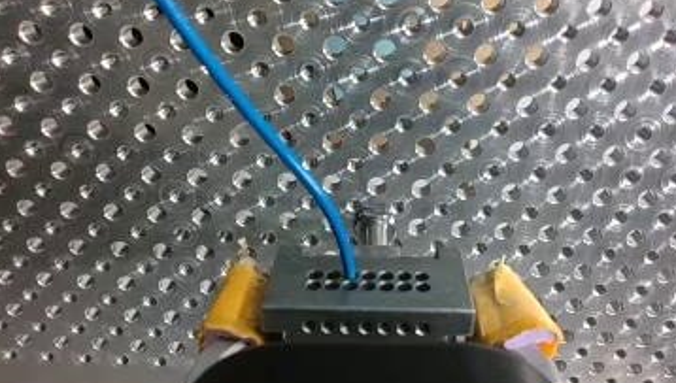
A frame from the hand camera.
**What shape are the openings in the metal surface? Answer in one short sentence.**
They are round.

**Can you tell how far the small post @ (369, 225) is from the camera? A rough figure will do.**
Around 26 cm

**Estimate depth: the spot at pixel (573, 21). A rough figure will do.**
Around 22 cm

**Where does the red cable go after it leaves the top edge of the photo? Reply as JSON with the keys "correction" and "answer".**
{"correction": "The cable is blue, not red.", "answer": "It runs down and to the right, ending at one of the holes in the dark grey block."}

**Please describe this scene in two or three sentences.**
A gripper with worn yellow covering on its fingers is around a dark grey block with rows of holes in it. A blue cable comes down from the top of the view to the block, and a small shiny metal post stands just behind it. The background is a silvery metal surface covered in holes.

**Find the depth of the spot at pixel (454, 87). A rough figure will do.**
Around 23 cm

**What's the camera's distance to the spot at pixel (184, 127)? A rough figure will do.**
Around 25 cm

